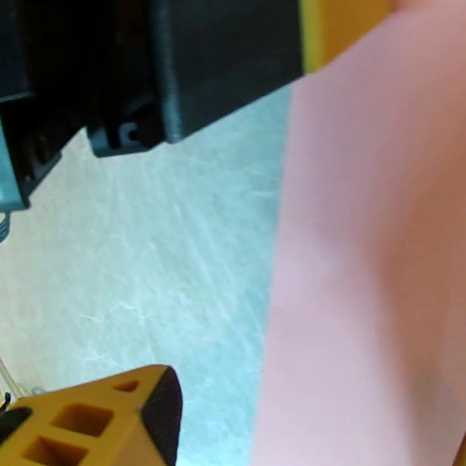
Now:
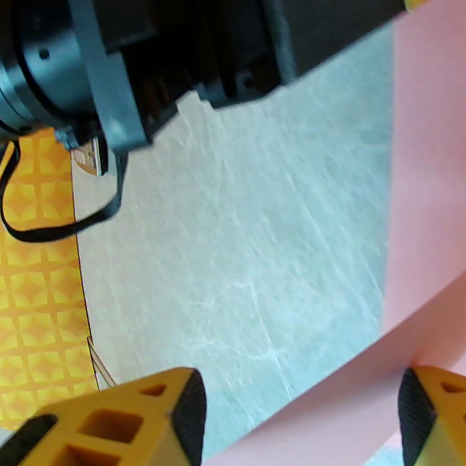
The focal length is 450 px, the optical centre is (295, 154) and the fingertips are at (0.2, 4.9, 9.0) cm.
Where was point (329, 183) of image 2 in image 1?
[215, 222]
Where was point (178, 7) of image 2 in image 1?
[59, 54]
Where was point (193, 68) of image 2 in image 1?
[79, 112]
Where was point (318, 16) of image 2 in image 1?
[210, 73]
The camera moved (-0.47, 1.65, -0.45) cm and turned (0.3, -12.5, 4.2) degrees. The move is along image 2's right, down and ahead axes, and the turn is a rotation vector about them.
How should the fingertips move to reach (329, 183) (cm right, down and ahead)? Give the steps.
In image 1: (215, 222)
Lens distortion: small
Without the rotation = (215, 222) rotated by (-0.3, 12.5, -4.2) degrees = (319, 226)
Shift in y = 226 − 183 = 43 px
Pixels from centre = 226 − 154 = 72 px
Depth = (focal length × move down − pixels from centre × move ahead) / shift = (450 × 1.65 − 72 × (-0.45)) / 43 = (742.5 − (-32.4)) / 43 = 774.9 / 43 = 18.0 cm
Right of the camera = (x − centre x) × depth / focal length = (329 − 295) × 18.0 / 450 = 1.4 cm
Down from the camera = (y − centre y) × depth / focal length = (183 − 154) × 18.0 / 450 = 1.2 cm
Offset = (right, down, depth) − fingertips = (1.4, 1.2, 18.0) − (0.2, 4.9, 9.0) = (1.2, -3.7, 9.0) cm
If I closed now, would that point be between the fingertips? no
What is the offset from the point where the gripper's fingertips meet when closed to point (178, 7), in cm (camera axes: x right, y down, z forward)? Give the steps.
In image 1: (59, 54)
Lens distortion: small
Without the rotation = (59, 54) rotated by (-0.3, 12.5, -4.2) degrees = (167, 77)
Shift in y = 77 − 7 = 70 px
Pixels from centre = 77 − 154 = -77 px
Depth = (focal length × move down − pixels from centre × move ahead) / shift = (450 × 1.65 − (-77) × (-0.45)) / 70 = (742.5 − 34.65) / 70 = 707.85 / 70 = 10.1 cm
Right of the camera ≈ -2.8 cm
Down from the camera ≈ -3.5 cm
Offset = (right, down, depth) − fingertips = (-2.8, -3.5, 10.1) − (0.2, 4.9, 9.0) = (-3.0, -8.4, 1.1) cm
If I closed now, would that point be between the fingertips? no
